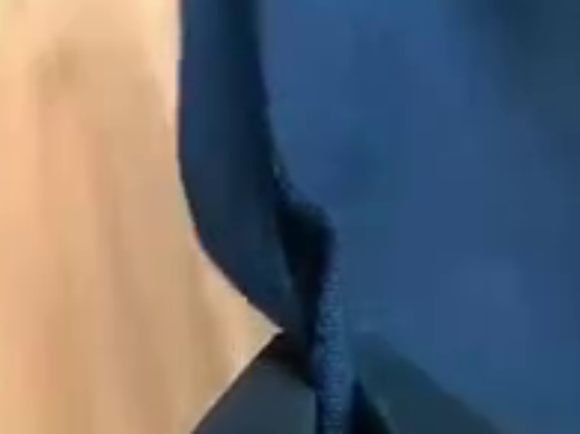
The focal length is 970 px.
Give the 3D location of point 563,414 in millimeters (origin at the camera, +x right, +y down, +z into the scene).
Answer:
(42, 30, 151)

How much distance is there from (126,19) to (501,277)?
73 millimetres

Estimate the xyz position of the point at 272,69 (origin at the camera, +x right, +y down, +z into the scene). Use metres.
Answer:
(-0.003, -0.021, 0.141)

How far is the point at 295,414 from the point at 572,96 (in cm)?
9.1

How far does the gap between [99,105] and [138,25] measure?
0.01 meters

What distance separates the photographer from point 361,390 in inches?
3.51

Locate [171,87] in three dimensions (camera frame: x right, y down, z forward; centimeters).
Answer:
(-1.9, -2.1, 15.6)

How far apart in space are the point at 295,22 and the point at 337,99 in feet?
0.04

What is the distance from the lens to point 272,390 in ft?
0.29

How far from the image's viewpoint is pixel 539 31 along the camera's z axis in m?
0.15

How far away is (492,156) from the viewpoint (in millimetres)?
153

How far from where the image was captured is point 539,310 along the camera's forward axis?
0.15 m

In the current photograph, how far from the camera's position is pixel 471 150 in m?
0.15

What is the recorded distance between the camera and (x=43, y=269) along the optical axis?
0.16m

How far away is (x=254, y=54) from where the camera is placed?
142mm

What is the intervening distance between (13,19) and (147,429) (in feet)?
0.24

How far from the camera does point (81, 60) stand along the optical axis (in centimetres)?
15.8
